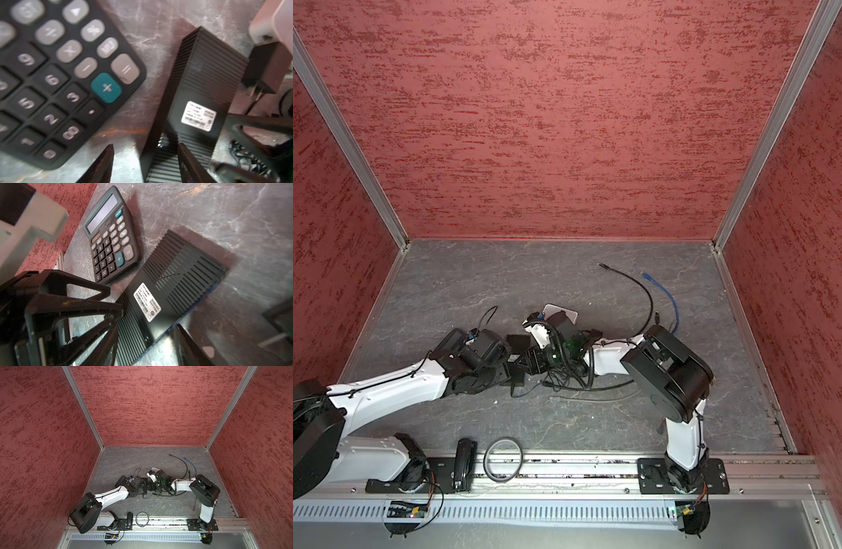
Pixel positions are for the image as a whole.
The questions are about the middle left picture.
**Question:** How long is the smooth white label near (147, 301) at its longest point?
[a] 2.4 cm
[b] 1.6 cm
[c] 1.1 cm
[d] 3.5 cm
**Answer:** [d] 3.5 cm

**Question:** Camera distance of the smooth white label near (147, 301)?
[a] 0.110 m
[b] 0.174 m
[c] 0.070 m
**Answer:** [a] 0.110 m

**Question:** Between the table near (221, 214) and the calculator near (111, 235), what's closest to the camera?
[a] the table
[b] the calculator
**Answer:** [a] the table

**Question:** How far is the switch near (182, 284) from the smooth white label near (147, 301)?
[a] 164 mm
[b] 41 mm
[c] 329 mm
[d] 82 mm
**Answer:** [b] 41 mm

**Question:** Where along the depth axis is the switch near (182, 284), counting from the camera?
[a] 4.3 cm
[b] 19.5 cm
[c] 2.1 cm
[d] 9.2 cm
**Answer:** [d] 9.2 cm

